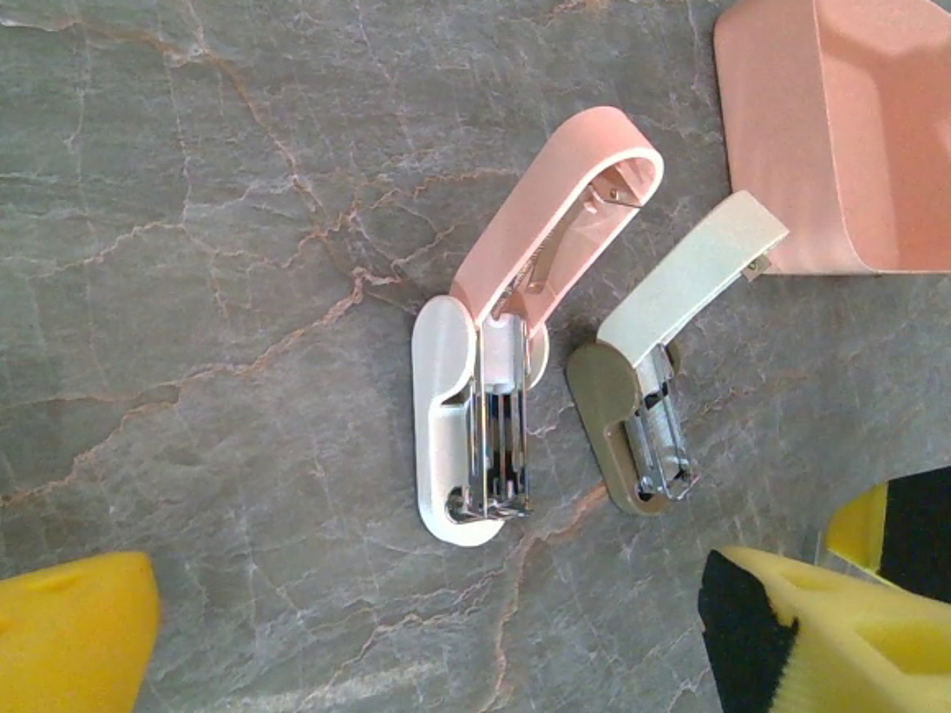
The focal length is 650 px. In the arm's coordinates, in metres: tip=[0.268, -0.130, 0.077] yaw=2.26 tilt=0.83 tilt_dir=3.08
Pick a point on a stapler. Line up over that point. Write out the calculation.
Stapler: pixel (456, 425)
Going straight down, the gripper lands at: (255, 526)
Offset right in the picture ≈ 0.050 m
Offset up in the picture ≈ 0.023 m
Picture right, in the arm's axes = (cos(yaw), sin(yaw)) = (cos(2.26), sin(2.26)) = (-0.636, 0.772)
Picture up, in the arm's axes = (-sin(yaw), cos(yaw)) = (-0.772, -0.636)
Move = offset right · picture right + offset up · picture up = 0.050 · (-0.636, 0.772) + 0.023 · (-0.772, -0.636) = (-0.050, 0.024) m
Goal = tip + move = (0.268, -0.130) + (-0.050, 0.024) = (0.218, -0.106) m
Distance to move = √((-0.050)² + 0.024²) = 0.055 m
Already lined up (within 0.02 m)? 0.055 ≥ 0.02, so no
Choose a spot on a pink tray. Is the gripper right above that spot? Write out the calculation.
Pink tray: pixel (845, 113)
Going straight down, the gripper lands at: (255, 526)
Offset right in the picture ≈ 0.319 m
Offset up in the picture ≈ 0.184 m
Picture right, in the arm's axes = (cos(yaw), sin(yaw)) = (cos(2.26), sin(2.26)) = (-0.636, 0.772)
Picture up, in the arm's axes = (-sin(yaw), cos(yaw)) = (-0.772, -0.636)
Move = offset right · picture right + offset up · picture up = 0.319 · (-0.636, 0.772) + 0.184 · (-0.772, -0.636) = (-0.345, 0.129) m
Goal = tip + move = (0.268, -0.130) + (-0.345, 0.129) = (-0.077, -0.001) m
Distance to move = √((-0.345)² + 0.129²) = 0.368 m
Lined up (within 0.02 m)? 0.368 ≥ 0.02, so no
